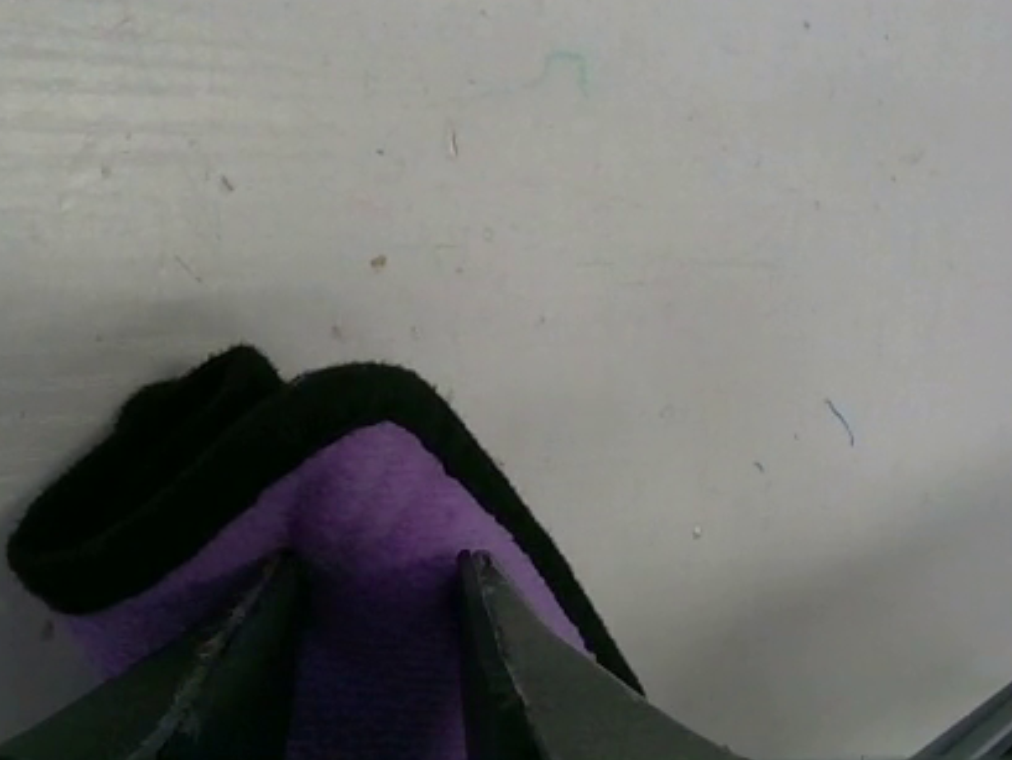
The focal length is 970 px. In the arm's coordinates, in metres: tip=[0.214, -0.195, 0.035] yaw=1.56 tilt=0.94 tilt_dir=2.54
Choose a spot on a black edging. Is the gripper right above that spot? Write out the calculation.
Black edging: pixel (194, 449)
Spot straight below the gripper: (378, 565)
Offset right in the picture ≈ -0.022 m
Offset up in the picture ≈ 0.018 m
Picture right, in the arm's axes = (cos(yaw), sin(yaw)) = (cos(1.56), sin(1.56)) = (0.011, 1.000)
Picture up, in the arm's axes = (-sin(yaw), cos(yaw)) = (-1.000, 0.011)
Move = offset right × picture right + offset up × picture up = -0.022 × (0.011, 1.000) + 0.018 × (-1.000, 0.011) = (-0.018, -0.022) m
Target = tip + move = (0.214, -0.195) + (-0.018, -0.022) = (0.196, -0.217) m
Length of the move = √((-0.018)² + (-0.022)²) = 0.028 m
Lined up (within 0.02 m)? 0.028 ≥ 0.02, so no
